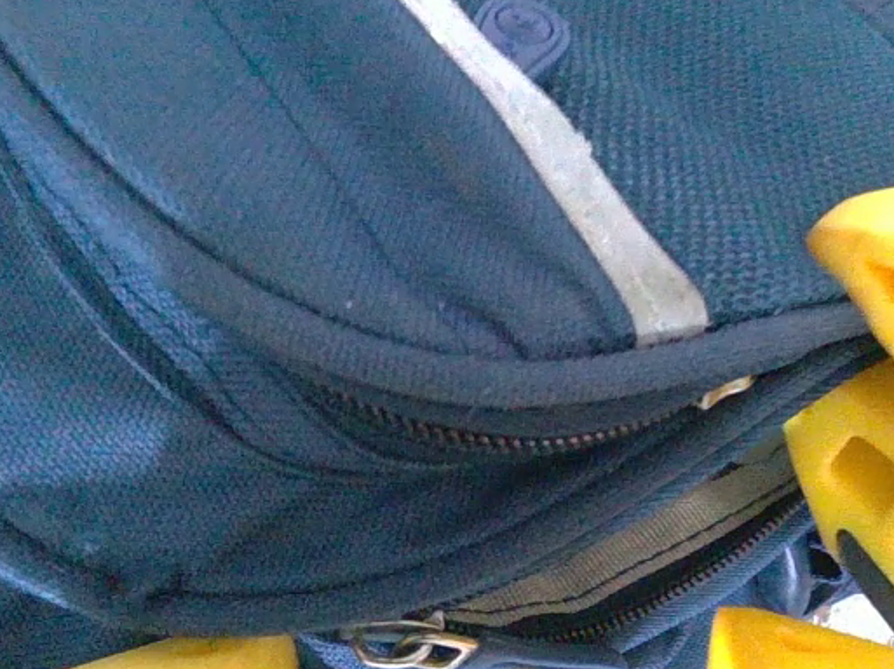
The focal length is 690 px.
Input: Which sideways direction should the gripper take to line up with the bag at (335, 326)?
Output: left
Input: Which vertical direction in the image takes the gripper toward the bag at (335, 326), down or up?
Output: up
